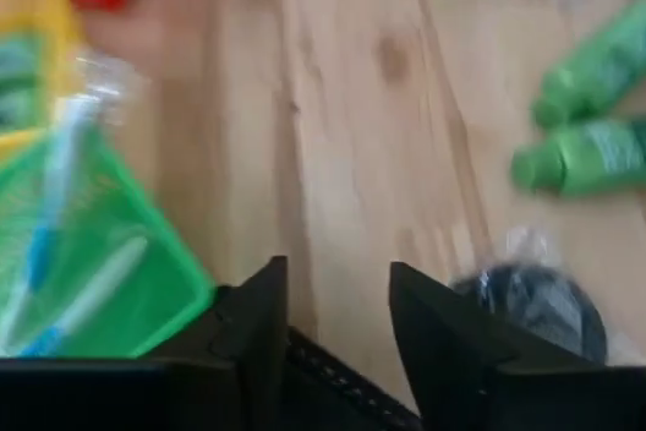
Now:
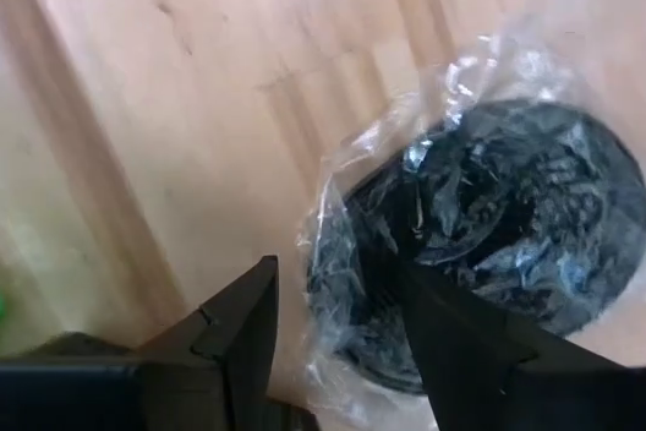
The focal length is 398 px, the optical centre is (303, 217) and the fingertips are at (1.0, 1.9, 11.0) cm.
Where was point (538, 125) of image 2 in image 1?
[534, 283]
